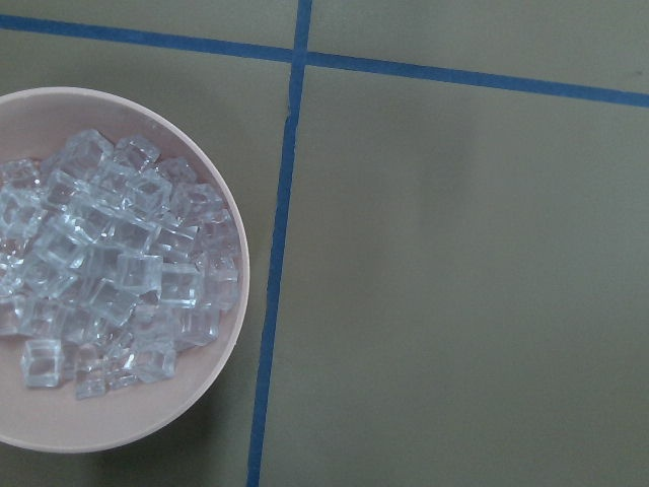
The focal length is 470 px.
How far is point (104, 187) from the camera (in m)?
0.299
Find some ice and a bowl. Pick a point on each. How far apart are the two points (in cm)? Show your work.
Ice: pixel (42, 362), depth ≈ 30.8 cm
Bowl: pixel (44, 420), depth ≈ 28.6 cm
Offset across the image ≈ 3.3 cm
Depth offset = 30.8 - 28.6 = 2.2 cm
Total distance = √(offset across the image² + depth offset²) = √(3.3² + 2.2²) = 4.0 cm
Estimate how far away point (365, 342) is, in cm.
36.6
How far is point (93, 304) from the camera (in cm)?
30.3
